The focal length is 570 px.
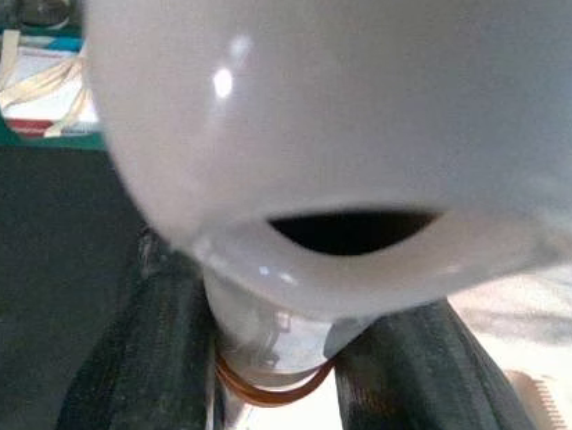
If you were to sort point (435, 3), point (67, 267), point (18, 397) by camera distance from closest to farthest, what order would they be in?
point (435, 3) → point (18, 397) → point (67, 267)

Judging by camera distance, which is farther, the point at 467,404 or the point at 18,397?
the point at 18,397

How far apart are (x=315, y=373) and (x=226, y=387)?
0.013m

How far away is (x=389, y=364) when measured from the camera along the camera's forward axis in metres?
0.067

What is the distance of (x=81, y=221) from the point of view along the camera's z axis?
452mm

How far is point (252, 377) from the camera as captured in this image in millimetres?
81

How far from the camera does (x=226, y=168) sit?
58 millimetres

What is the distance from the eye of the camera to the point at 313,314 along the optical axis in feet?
0.214

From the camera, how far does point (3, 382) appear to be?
0.352m

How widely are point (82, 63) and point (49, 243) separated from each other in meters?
0.498

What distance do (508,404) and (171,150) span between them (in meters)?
0.045

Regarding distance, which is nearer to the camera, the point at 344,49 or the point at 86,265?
the point at 344,49

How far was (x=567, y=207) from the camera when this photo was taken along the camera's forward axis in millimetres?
64

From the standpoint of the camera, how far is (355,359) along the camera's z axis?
73mm

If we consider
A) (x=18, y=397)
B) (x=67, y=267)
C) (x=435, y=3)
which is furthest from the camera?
(x=67, y=267)

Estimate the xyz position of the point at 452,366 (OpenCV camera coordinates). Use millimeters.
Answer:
(18, 17, 65)

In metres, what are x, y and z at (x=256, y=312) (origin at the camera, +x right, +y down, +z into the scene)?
(-0.003, 0.012, 0.067)

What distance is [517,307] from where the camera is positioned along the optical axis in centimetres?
98.6

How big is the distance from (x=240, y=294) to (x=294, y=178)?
0.016 m

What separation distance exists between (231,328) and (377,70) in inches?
1.47

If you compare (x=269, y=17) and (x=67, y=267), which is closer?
(x=269, y=17)

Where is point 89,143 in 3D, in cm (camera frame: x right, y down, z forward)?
(-26.5, -9.6, 74.5)
